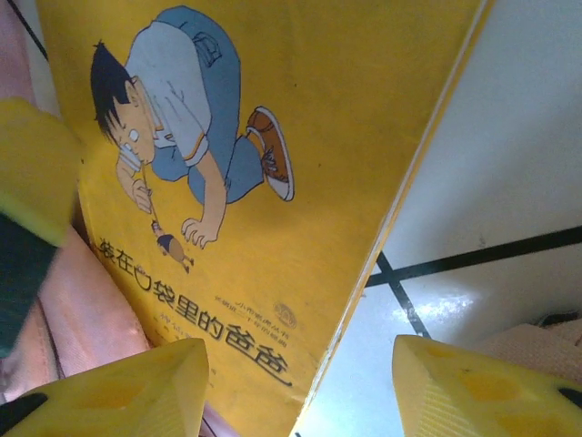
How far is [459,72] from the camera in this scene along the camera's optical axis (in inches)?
2.81

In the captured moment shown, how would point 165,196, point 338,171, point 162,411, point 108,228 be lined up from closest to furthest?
point 162,411, point 338,171, point 165,196, point 108,228

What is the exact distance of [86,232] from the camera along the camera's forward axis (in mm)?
197

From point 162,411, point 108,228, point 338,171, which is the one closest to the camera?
point 162,411

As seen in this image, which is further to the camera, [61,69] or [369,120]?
[61,69]

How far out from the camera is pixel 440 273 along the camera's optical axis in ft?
0.32

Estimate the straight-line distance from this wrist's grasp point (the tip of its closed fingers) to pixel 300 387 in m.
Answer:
0.05

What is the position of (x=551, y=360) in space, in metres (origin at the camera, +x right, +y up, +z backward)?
(0.058, -0.031, -0.079)

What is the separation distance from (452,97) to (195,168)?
0.08m

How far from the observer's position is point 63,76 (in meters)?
0.14

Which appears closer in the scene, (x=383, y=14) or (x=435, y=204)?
(x=383, y=14)

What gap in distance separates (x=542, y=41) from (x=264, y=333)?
0.12m

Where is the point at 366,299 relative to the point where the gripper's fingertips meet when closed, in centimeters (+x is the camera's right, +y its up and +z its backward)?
(2.3, 0.9, -2.5)

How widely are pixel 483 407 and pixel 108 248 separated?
175 mm

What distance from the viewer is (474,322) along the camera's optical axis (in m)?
0.10

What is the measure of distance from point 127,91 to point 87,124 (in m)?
0.04

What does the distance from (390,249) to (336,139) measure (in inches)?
1.55

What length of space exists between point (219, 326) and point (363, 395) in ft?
0.21

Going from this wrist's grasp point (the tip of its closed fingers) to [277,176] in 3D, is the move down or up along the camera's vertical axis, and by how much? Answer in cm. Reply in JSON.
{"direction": "up", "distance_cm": 4.7}

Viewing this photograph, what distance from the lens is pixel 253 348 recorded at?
0.466 feet

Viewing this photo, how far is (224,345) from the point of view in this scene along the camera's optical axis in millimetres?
155

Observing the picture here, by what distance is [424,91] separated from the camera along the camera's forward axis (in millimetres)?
70

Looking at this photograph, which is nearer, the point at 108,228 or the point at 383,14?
the point at 383,14

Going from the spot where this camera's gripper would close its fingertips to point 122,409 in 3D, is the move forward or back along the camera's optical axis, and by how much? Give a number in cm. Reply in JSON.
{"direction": "back", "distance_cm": 3.3}

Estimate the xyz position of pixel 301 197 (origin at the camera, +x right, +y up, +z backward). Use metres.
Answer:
(0.003, 0.007, -0.095)

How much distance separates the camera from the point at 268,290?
0.12m

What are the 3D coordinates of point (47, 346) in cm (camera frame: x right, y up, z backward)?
(-12.7, -6.5, -18.6)
